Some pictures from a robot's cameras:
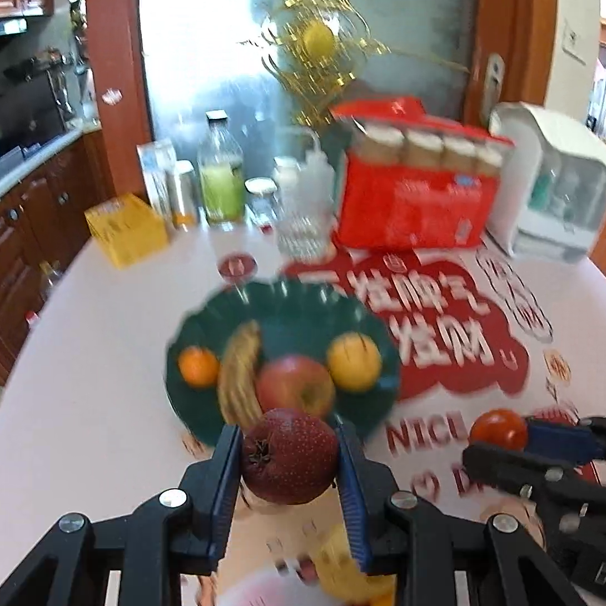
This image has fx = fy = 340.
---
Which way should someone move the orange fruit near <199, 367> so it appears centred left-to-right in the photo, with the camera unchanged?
Right
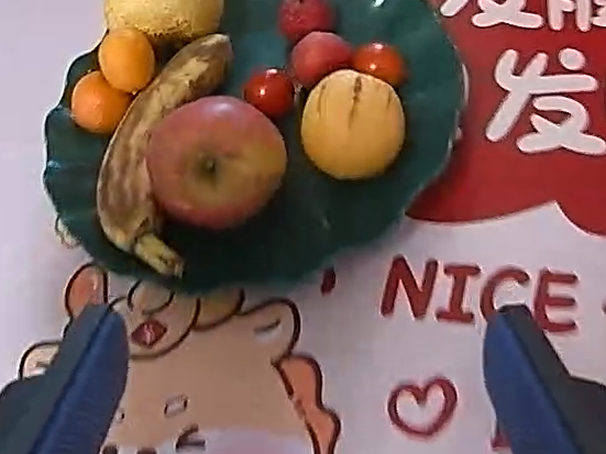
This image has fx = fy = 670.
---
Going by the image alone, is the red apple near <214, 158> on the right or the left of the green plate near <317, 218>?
Left
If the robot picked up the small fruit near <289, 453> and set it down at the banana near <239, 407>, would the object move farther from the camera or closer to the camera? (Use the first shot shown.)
Farther
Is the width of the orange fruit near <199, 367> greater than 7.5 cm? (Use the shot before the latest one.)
No
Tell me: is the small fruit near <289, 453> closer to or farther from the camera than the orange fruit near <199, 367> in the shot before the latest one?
Closer
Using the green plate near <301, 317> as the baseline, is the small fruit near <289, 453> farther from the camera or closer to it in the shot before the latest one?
Closer
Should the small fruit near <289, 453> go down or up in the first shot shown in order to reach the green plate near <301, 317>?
Up
